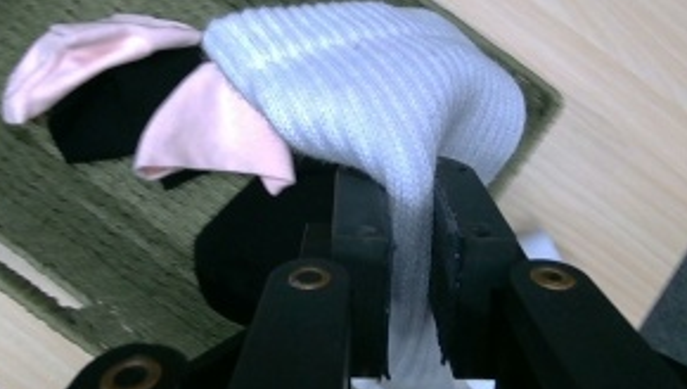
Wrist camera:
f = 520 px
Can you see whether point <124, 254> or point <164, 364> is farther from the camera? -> point <124, 254>
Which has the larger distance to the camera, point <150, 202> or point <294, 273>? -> point <150, 202>
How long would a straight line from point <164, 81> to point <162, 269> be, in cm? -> around 13.7 centimetres
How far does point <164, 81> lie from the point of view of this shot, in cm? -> around 36.9 centimetres
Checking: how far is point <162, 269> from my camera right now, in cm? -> around 38.7 centimetres
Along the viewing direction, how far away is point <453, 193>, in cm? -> around 9.1 centimetres
